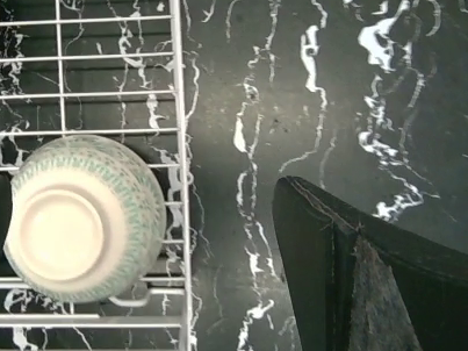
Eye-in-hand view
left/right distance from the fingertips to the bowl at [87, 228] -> left by 37 millimeters
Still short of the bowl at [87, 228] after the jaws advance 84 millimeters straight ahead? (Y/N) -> N
